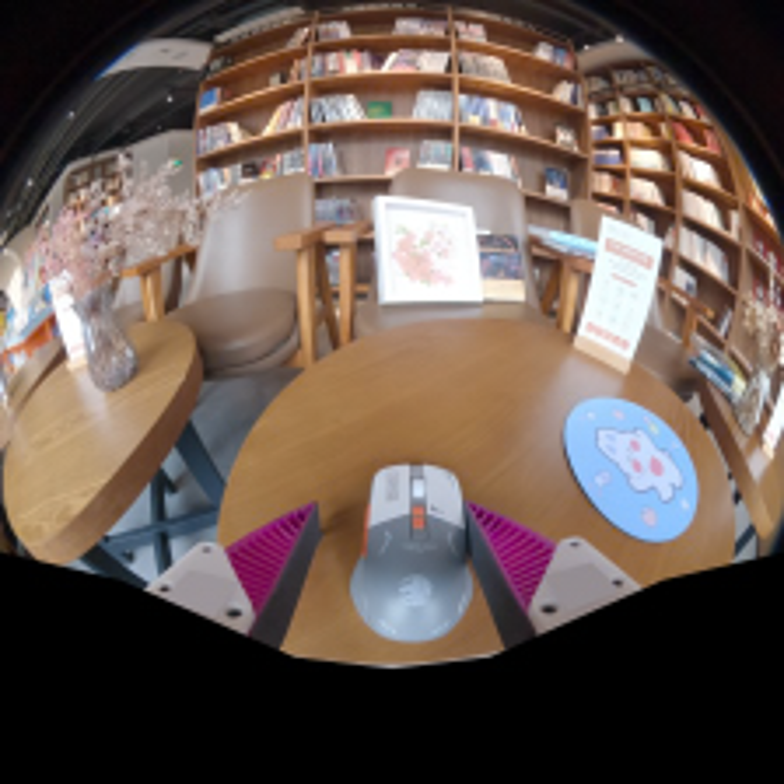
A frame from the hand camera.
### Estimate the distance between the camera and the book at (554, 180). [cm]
about 137.4 cm

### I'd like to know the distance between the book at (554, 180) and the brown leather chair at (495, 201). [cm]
about 115.1 cm

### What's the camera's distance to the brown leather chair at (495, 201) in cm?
about 81.1 cm

